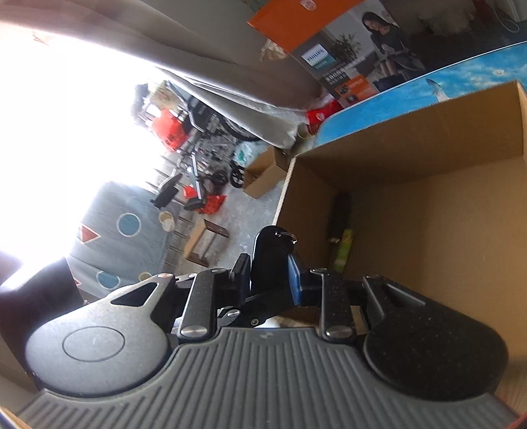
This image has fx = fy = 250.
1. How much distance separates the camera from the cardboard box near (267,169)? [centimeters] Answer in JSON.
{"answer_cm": 161.8}
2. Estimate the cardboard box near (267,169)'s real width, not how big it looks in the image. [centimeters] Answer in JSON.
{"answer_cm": 35.7}
